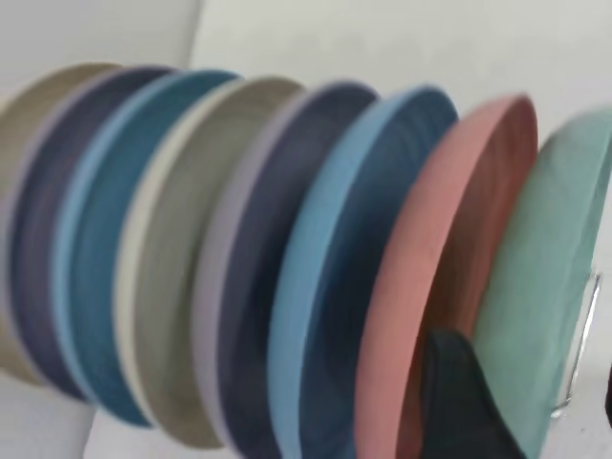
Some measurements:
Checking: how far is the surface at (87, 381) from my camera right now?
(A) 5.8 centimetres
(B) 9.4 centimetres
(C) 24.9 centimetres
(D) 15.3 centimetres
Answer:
C
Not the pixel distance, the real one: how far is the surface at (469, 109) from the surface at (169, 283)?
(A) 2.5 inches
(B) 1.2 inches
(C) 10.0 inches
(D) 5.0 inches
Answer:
C
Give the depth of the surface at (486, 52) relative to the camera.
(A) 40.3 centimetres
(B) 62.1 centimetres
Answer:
A
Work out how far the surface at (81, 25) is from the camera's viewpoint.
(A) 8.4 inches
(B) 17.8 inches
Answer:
B
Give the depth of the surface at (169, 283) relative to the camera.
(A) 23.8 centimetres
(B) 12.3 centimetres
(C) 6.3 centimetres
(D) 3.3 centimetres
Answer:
A
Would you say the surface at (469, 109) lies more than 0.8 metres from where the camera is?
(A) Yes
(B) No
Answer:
B
